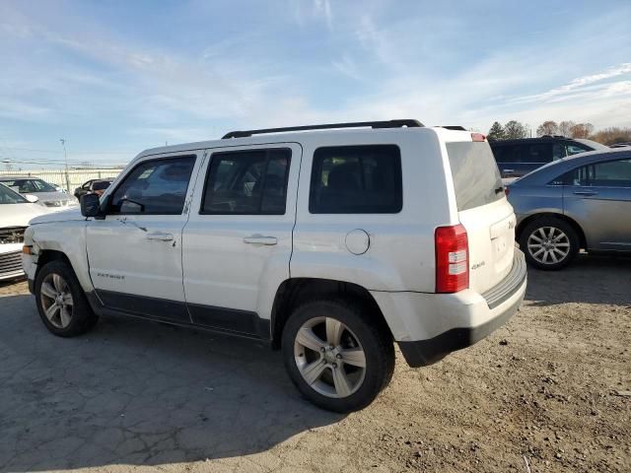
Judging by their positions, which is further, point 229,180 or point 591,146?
point 591,146

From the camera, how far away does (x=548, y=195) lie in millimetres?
6656

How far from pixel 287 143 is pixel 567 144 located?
32.3 ft

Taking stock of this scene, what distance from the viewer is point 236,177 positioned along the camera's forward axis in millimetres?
3727

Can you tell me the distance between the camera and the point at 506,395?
3471 mm

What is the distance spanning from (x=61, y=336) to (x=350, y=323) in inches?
132

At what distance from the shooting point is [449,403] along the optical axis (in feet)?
11.2

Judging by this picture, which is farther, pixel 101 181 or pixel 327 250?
pixel 101 181

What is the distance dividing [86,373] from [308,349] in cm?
200

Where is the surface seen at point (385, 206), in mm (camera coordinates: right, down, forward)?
(438, -187, 3033)

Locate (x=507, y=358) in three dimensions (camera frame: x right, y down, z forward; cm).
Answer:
(160, 102, 407)

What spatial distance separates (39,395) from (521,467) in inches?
134

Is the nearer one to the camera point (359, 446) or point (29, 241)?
point (359, 446)

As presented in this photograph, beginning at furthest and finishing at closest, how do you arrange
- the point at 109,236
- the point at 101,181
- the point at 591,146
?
the point at 101,181 > the point at 591,146 > the point at 109,236

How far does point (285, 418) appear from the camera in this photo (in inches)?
131

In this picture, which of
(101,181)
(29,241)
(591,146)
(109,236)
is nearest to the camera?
(109,236)

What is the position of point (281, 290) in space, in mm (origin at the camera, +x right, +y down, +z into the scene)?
(-238, 376, 3410)

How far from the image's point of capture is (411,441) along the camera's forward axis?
2979 millimetres

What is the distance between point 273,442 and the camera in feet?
9.96

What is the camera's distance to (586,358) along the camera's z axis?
13.1 ft

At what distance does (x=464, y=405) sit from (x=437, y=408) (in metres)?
0.20

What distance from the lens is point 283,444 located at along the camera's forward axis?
301 cm

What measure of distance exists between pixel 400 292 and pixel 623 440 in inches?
61.9
